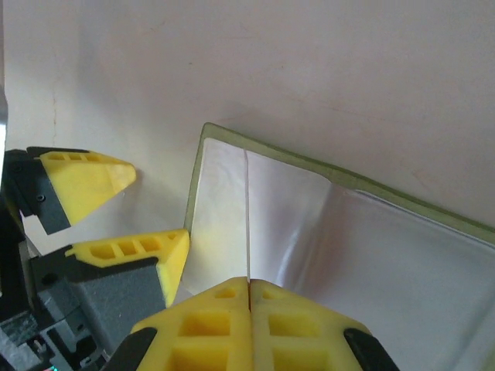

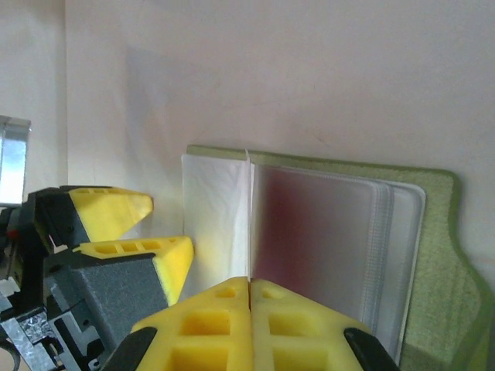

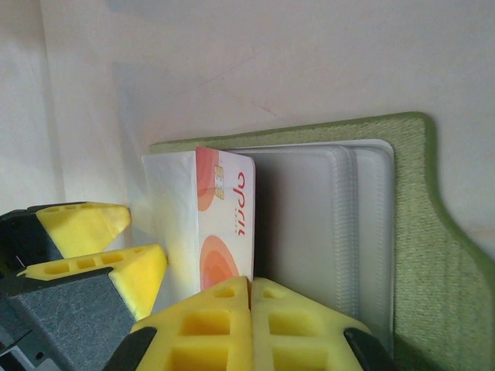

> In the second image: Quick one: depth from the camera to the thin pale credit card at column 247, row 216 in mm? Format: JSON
{"result_mm": 157}
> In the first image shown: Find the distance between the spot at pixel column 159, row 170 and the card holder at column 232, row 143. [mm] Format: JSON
{"result_mm": 77}
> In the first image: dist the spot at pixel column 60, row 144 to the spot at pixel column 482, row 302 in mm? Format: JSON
{"result_mm": 389}
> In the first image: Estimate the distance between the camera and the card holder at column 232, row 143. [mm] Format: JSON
{"result_mm": 180}
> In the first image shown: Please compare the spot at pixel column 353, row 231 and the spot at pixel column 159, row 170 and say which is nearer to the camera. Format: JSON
{"result": "spot at pixel column 353, row 231"}
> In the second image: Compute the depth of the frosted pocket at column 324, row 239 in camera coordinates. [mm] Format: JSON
{"result_mm": 124}
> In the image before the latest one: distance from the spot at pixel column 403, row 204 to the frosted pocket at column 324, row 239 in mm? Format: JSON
{"result_mm": 35}
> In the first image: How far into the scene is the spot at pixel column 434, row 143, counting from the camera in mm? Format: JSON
{"result_mm": 116}
